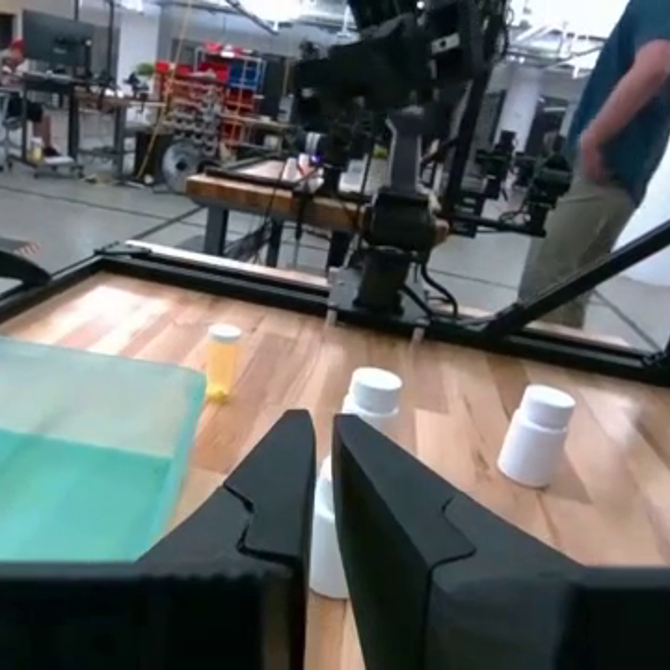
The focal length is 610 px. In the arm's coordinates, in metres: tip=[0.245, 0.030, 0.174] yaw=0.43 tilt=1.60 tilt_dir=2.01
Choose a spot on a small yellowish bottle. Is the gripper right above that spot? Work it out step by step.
Small yellowish bottle: at (224, 334)
Spot straight below the gripper: below the image
Offset right in the image ≈ -0.039 m
Offset up in the image ≈ 0.411 m
Image right, in the arm's axes = (cos(yaw), sin(yaw)) = (cos(0.43), sin(0.43)) = (0.909, 0.417)
Image up, in the arm's axes = (-sin(yaw), cos(yaw)) = (-0.417, 0.909)
Move = offset right * image right + offset up * image up = -0.039 * (0.909, 0.417) + 0.411 * (-0.417, 0.909) = (-0.207, 0.357) m
Goal = tip + move = (0.245, 0.030) + (-0.207, 0.357) = (0.038, 0.387) m
Length of the move = sqrt((-0.207)^2 + 0.357^2) = 0.413 m
Lined up (within 0.02 m)? 0.413 >= 0.02, so no
